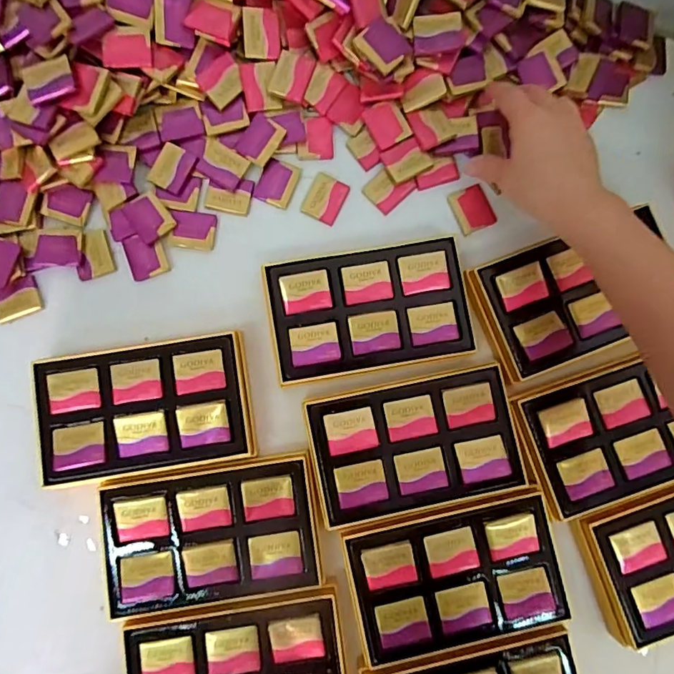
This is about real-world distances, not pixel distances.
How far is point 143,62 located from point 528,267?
36.4 centimetres

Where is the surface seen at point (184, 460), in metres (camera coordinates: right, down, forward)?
(-0.121, 0.098, 0.381)

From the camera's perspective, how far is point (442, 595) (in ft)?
1.22

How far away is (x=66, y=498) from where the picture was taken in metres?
0.41

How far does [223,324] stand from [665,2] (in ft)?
1.66

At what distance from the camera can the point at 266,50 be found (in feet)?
1.38

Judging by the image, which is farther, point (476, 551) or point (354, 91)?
point (354, 91)

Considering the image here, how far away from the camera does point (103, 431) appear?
1.244 ft

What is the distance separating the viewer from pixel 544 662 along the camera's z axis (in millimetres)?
364

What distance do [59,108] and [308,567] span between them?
1.388 ft

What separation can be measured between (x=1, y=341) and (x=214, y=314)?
183 mm

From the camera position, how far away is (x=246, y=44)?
0.42 m

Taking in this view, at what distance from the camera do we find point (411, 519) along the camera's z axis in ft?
1.23

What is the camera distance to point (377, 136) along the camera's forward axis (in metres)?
0.43

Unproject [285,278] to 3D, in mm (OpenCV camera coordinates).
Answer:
(-42, -48, 392)

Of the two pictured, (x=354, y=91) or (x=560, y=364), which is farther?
(x=354, y=91)

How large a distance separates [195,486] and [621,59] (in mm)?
534

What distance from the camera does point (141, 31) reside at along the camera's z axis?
1.312 ft

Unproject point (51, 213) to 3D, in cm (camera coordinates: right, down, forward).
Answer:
(-25.1, -10.9, 42.3)

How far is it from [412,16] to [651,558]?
48.3 centimetres

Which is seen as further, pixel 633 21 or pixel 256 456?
pixel 633 21
